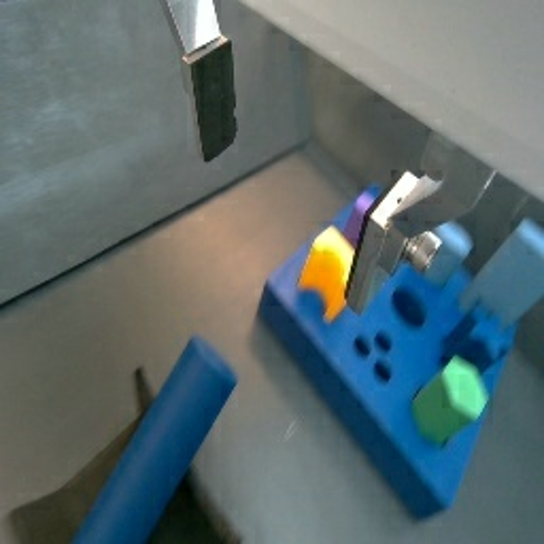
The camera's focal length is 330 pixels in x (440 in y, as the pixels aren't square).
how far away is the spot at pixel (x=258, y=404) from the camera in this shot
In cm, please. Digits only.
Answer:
33.9
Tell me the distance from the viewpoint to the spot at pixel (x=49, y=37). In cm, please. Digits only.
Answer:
34.1
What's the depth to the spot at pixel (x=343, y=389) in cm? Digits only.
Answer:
32.7
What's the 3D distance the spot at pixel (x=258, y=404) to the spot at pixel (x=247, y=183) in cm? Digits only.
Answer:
25.7
